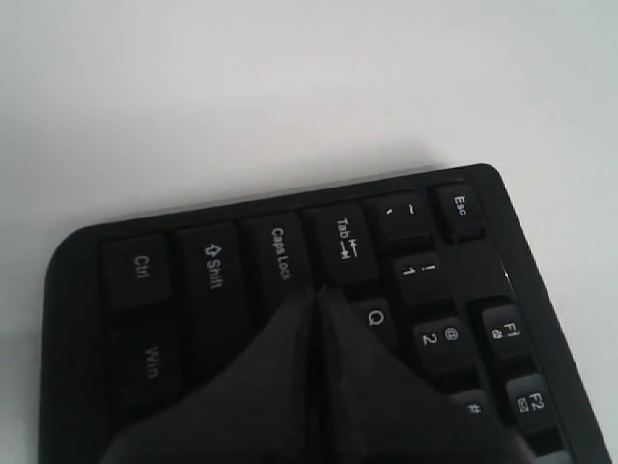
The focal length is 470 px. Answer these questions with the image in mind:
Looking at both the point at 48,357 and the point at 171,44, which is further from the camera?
the point at 171,44

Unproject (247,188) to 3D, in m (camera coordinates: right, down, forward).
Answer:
(-0.021, -0.008, 0.161)

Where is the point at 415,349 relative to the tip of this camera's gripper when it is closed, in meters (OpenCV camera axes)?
(0.028, 0.003, 0.010)

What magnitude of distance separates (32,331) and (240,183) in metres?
0.074

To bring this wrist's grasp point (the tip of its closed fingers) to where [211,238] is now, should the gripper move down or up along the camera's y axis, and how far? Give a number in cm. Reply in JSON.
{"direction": "up", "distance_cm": 2.6}

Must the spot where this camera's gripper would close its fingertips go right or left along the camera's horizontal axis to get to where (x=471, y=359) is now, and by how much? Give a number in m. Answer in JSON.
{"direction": "right", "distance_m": 0.043}

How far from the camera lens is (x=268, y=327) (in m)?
0.093

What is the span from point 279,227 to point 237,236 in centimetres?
1.2

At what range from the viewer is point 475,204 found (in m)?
0.148

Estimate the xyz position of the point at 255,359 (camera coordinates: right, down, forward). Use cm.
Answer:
(-0.9, 2.4, 8.0)

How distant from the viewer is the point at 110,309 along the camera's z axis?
0.411ft

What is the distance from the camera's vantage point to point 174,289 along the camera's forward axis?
0.420ft

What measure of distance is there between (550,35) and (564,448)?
6.59 inches

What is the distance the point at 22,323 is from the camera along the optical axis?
135mm

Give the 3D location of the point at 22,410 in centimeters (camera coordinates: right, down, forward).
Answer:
(-7.6, 5.2, 12.7)

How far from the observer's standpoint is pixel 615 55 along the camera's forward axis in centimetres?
21.2

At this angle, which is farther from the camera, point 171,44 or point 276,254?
point 171,44

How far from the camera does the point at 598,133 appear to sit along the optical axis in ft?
0.637

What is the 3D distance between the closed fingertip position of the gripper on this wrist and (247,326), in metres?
0.019

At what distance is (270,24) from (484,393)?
14.9 centimetres

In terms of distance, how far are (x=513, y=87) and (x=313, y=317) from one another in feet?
0.483

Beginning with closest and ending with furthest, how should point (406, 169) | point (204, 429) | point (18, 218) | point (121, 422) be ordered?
point (204, 429), point (121, 422), point (18, 218), point (406, 169)

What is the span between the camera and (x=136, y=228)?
136 mm

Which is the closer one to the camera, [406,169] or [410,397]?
[410,397]

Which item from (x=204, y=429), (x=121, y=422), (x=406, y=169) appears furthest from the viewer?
(x=406, y=169)

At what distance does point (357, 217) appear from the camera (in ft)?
0.464
